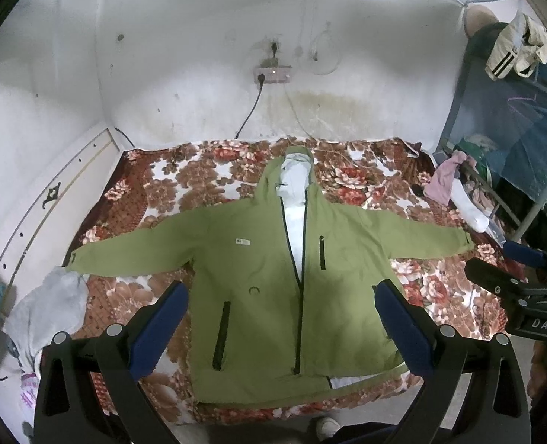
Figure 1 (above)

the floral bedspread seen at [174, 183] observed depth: 1036 mm
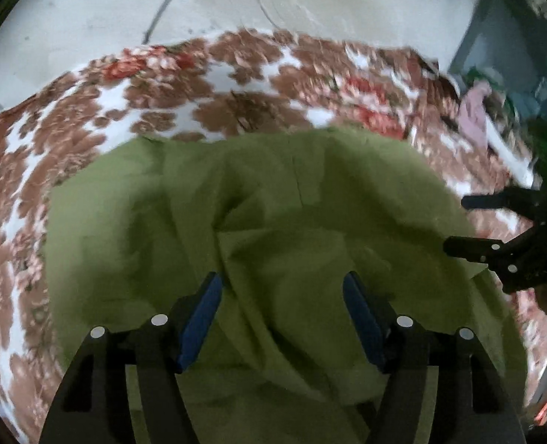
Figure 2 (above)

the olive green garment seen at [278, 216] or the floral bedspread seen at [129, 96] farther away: the floral bedspread
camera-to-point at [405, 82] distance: 625 mm
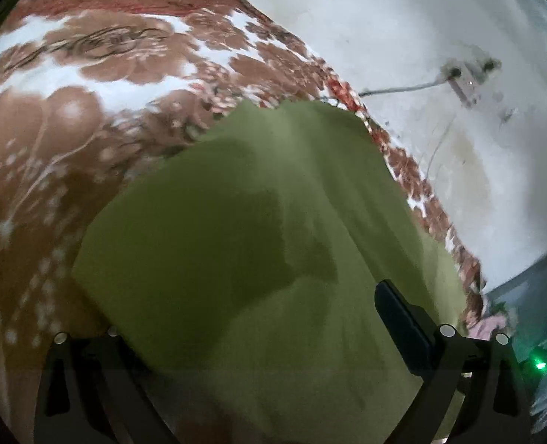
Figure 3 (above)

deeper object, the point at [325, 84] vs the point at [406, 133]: the point at [406, 133]
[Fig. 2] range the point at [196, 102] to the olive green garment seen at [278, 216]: 323 mm
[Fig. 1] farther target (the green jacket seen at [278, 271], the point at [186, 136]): the point at [186, 136]
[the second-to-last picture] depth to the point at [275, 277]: 200 mm
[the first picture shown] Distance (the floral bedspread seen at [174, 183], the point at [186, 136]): 332 mm
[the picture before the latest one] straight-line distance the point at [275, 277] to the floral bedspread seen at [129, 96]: 480 mm
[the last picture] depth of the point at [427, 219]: 661 mm
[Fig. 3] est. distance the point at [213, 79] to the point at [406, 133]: 730 mm
